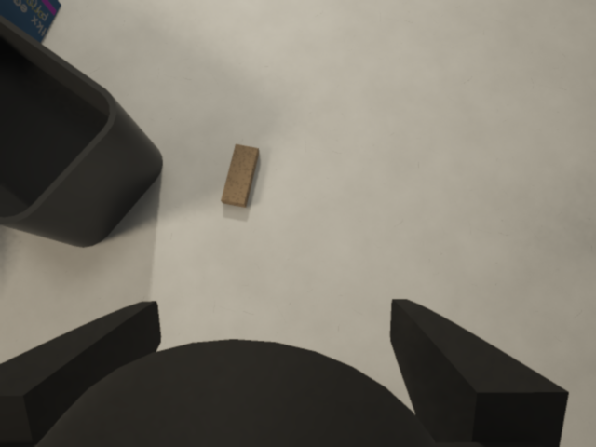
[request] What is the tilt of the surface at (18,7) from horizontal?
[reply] Approx. 90°.
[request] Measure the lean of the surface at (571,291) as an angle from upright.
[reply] Approx. 90°.
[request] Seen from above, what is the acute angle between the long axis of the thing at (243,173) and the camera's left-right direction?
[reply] Approx. 79°.
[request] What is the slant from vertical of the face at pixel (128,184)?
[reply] Approx. 0°.
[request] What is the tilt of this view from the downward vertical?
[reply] Approx. 14°.
